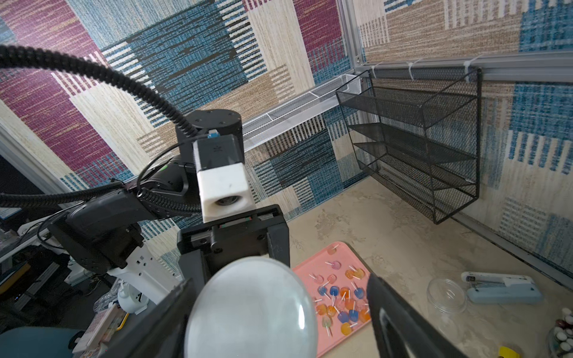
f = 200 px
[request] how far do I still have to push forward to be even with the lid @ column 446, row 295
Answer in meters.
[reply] 0.165 m or so.
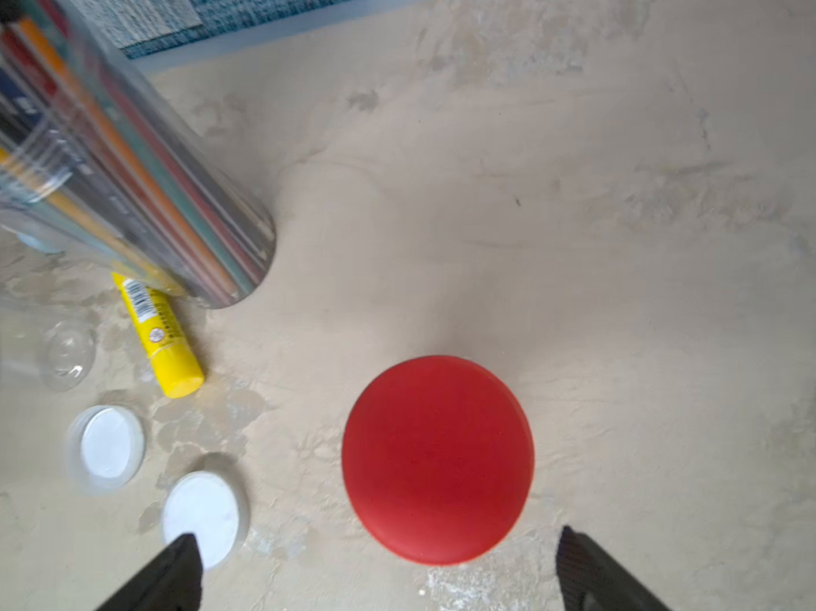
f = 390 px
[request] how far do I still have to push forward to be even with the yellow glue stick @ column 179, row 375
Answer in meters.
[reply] 0.154 m or so.
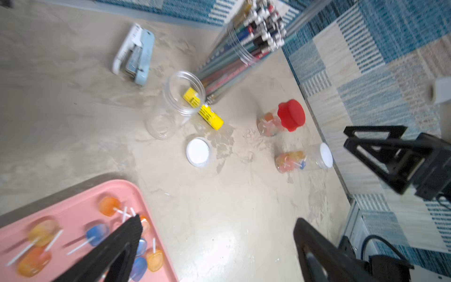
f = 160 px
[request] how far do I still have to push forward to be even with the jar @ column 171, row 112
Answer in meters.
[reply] 0.126 m or so.
